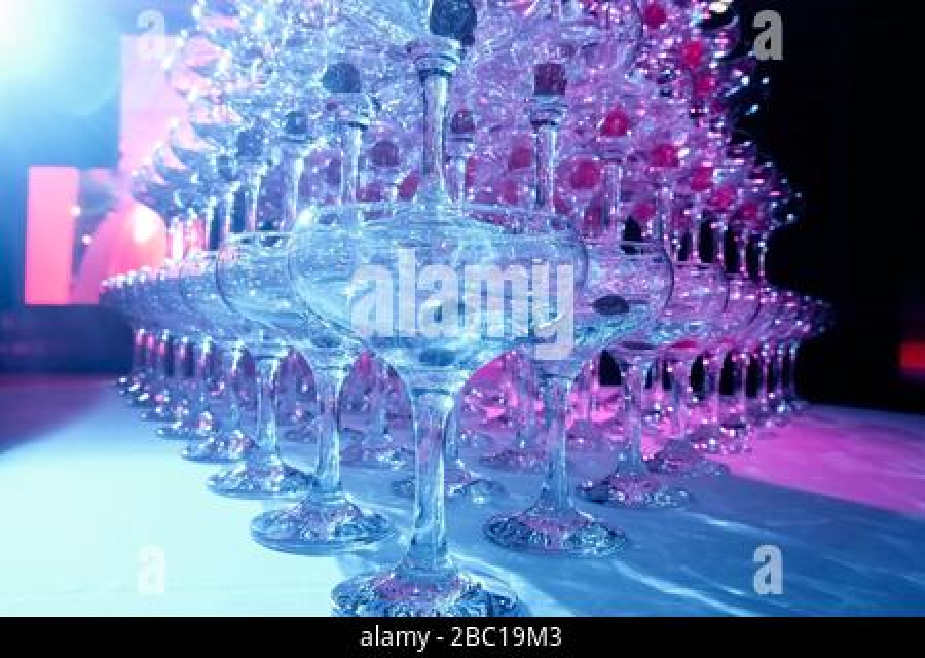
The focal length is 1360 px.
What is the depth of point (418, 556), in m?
0.483
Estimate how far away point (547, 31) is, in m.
0.608
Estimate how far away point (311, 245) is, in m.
0.447
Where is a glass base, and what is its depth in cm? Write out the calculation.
Location: (424, 597)
Endpoints: (331, 595), (516, 597)
Span in pixels = √((516 − 331)² + (597 − 595)²) = 185 px
Real span ≈ 6.4 cm
Depth = focal length × real span ÷ span in pixels = 1360 × 6.4 ÷ 185 = 47.0 cm
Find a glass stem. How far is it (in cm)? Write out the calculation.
Location: (430, 488)
Endpoints: (428, 576), (432, 391)
Span in pixels = √((432 − 428)² + (576 − 391)²) = 185 px
Real span ≈ 6.5 cm
Depth = focal length × real span ÷ span in pixels = 1360 × 6.5 ÷ 185 = 47.8 cm
